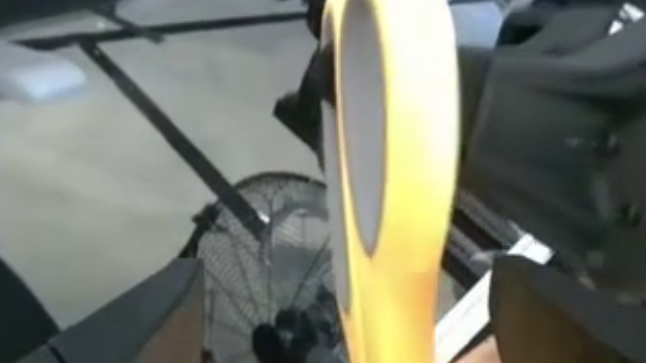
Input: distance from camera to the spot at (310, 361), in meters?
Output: 1.084 meters.
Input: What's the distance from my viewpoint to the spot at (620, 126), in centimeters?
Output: 14.2 centimeters.
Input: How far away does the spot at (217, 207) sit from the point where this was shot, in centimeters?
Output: 127.0 centimeters.
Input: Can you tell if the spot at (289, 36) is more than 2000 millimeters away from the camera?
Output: Yes.
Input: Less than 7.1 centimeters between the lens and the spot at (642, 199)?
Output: No.
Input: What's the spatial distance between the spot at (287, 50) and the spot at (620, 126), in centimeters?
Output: 259.9 centimeters.
